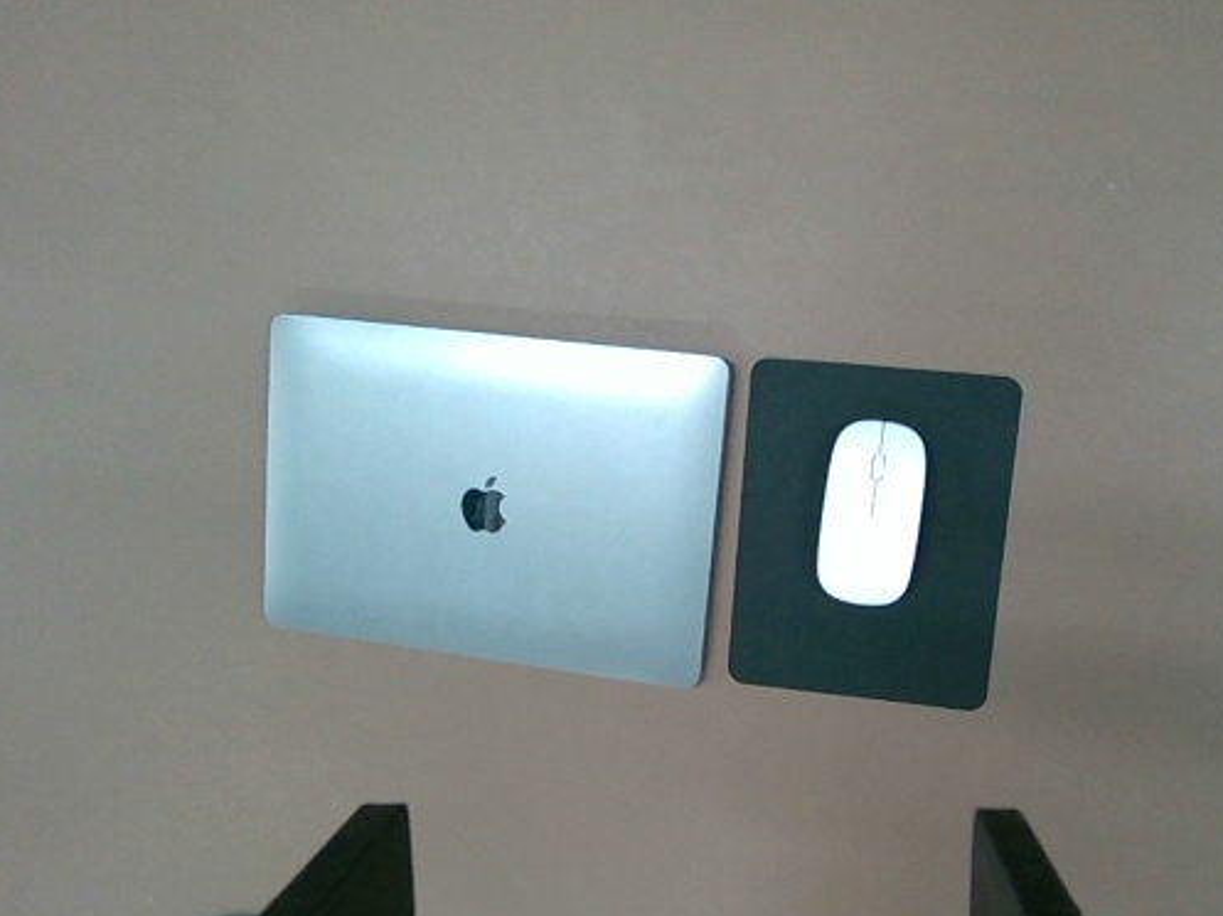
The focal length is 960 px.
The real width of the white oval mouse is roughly 6.1 cm.
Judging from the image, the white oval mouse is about 11.4 cm long.
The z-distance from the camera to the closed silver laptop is 61.3 cm.
